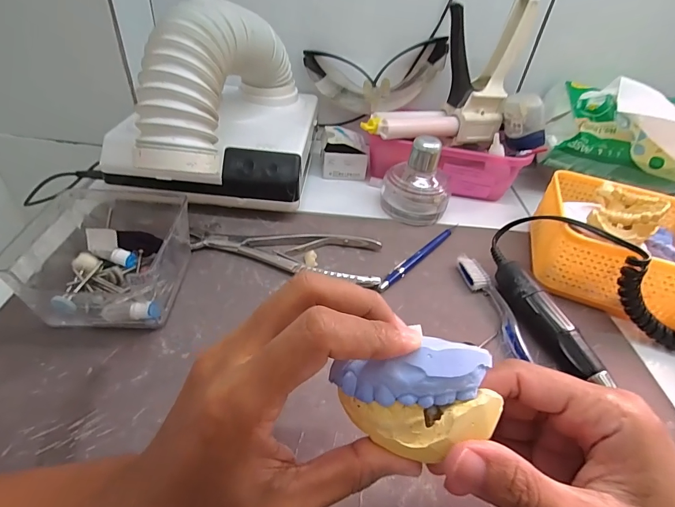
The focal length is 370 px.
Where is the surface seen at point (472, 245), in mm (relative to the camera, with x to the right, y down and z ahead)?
(137, -8, 378)

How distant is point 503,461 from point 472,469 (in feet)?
0.04

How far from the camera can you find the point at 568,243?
0.31 metres

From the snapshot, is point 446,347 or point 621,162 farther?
point 621,162

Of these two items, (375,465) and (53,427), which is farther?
(53,427)

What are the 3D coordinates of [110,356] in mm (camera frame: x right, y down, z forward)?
(-155, 70, 255)

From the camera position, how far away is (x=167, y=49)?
0.866 feet

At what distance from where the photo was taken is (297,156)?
363 mm

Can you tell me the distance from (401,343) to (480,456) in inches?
1.99

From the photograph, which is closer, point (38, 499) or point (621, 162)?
point (38, 499)

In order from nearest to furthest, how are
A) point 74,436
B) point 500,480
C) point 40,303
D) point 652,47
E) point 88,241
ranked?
point 500,480, point 74,436, point 40,303, point 88,241, point 652,47

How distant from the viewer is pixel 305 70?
1.494ft

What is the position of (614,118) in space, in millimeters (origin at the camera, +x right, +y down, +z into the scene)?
(305, -148, 411)

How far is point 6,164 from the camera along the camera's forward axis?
19.81 inches

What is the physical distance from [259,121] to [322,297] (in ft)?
1.05

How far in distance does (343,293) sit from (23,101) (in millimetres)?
608

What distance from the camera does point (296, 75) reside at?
0.45 meters

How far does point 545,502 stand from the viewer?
0.432ft

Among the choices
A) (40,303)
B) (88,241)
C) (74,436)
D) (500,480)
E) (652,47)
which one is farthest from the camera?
(652,47)

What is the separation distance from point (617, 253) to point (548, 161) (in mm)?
194

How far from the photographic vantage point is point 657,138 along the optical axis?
0.40 meters

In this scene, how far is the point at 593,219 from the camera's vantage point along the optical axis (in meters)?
0.33

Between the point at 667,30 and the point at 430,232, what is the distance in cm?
44.8
